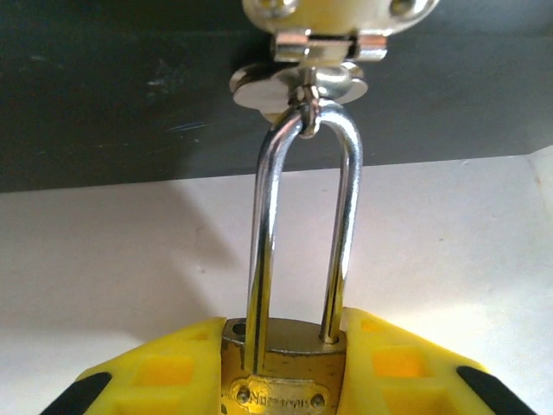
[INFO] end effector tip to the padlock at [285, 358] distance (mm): 22
